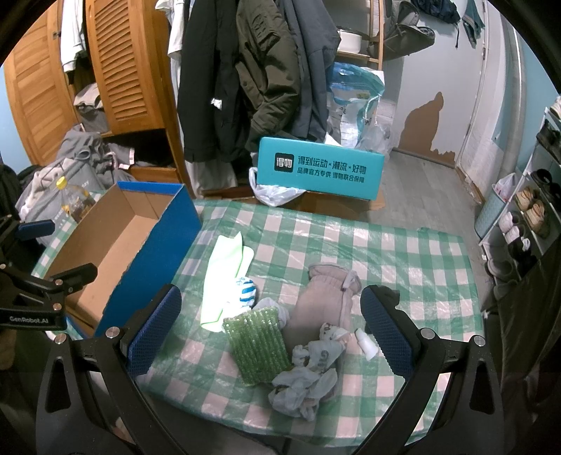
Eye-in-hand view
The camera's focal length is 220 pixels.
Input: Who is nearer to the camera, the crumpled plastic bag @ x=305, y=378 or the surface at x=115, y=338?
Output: The surface at x=115, y=338.
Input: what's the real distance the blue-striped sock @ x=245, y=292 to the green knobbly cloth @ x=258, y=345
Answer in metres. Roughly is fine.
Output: roughly 0.08 metres
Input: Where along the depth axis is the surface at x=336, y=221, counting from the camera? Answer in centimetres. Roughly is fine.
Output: 42 centimetres from the camera.
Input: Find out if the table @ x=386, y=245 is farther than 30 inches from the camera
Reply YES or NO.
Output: NO
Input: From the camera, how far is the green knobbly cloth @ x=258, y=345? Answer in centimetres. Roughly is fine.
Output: It's about 25 centimetres away.
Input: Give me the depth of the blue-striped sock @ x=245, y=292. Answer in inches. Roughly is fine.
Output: That's 12 inches.
